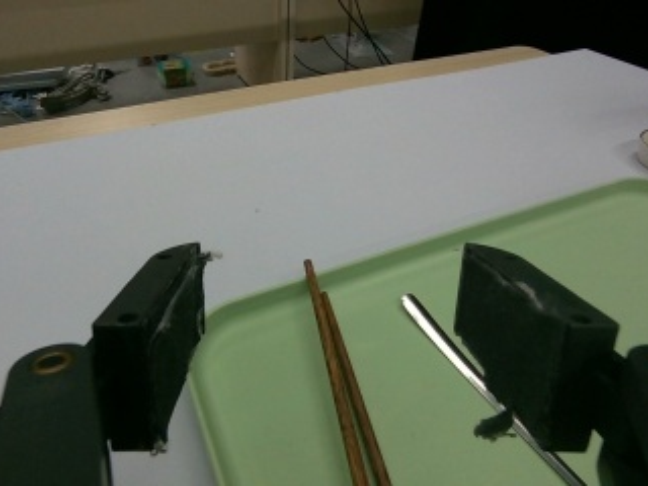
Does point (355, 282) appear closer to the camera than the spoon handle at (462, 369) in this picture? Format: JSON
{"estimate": false}
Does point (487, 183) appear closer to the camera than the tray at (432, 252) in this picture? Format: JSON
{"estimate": false}
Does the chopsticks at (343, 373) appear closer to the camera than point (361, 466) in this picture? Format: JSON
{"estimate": false}
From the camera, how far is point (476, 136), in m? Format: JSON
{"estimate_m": 0.422}
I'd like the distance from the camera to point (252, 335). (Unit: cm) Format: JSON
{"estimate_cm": 22.9}
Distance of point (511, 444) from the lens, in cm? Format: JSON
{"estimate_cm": 19.8}
